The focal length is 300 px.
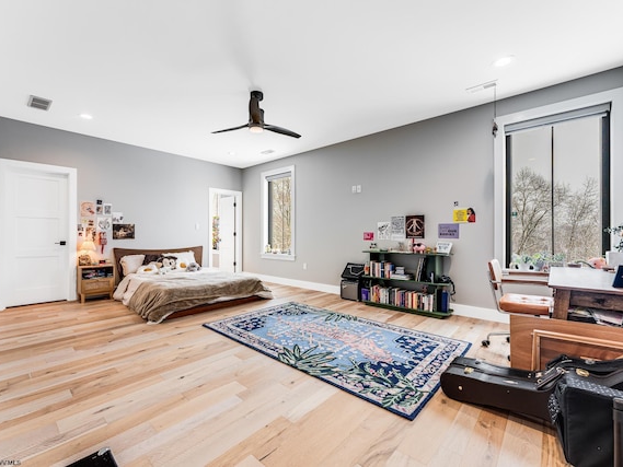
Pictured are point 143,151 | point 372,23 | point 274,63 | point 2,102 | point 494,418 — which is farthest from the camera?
point 143,151

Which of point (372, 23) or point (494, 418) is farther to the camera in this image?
point (372, 23)

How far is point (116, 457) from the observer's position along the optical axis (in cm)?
144

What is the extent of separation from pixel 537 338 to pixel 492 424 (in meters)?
0.71

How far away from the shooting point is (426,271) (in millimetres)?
4319

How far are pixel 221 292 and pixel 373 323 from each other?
84.2 inches

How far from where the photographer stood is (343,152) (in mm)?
5367

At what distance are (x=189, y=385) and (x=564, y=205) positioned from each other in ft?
14.0

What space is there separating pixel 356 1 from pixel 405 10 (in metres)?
0.39

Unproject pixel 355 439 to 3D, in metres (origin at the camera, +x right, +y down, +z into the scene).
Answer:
(0.23, 1.12, 1.64)

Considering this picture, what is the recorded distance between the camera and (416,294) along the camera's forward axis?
419 centimetres

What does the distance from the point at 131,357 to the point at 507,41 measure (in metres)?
4.24

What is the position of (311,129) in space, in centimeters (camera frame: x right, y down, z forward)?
(-1, -162, 468)

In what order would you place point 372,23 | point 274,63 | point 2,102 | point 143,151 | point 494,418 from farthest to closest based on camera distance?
point 143,151 > point 2,102 > point 274,63 > point 372,23 > point 494,418

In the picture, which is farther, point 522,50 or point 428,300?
point 428,300

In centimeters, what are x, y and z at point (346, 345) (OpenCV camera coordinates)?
(33, 109, 293)

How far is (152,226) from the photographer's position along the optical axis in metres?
5.55

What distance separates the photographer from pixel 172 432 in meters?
1.64

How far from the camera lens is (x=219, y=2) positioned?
7.00ft

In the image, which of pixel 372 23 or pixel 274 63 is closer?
pixel 372 23

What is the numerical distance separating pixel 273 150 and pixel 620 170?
4.69 meters

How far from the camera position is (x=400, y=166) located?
4.63 meters

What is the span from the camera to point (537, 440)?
1657 millimetres
